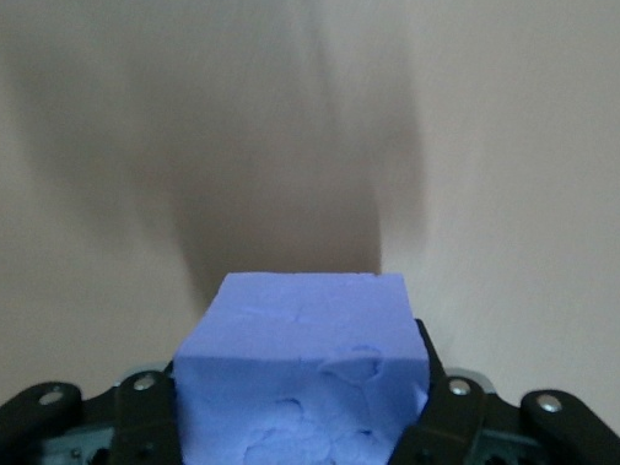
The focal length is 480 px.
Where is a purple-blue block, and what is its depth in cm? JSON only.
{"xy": [303, 369], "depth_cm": 11.2}
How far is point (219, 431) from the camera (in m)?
0.115
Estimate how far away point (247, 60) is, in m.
0.174
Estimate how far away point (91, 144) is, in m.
0.176
